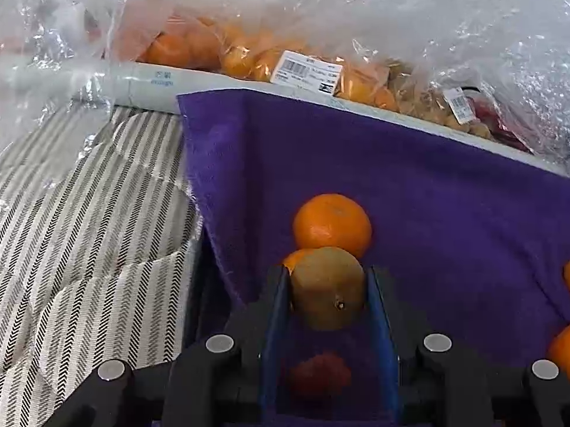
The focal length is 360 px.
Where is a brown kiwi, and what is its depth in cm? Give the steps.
Pixel: (329, 288)
Opposite edges: (320, 247), (337, 329)
Apparent span = √((337 - 320)² + (329 - 247)²) = 84 px
Physical span ≈ 2.8 cm
Depth = focal length × physical span / apparent span = 360 × 2.8 / 84 = 12.0 cm
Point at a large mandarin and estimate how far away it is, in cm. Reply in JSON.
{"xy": [333, 225], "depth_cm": 17.7}
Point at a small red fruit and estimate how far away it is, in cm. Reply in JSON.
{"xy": [320, 375], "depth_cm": 12.7}
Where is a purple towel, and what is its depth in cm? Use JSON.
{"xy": [450, 187], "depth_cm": 27.7}
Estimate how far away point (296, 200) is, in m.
0.22
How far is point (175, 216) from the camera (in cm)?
19.0
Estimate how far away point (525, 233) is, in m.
0.26
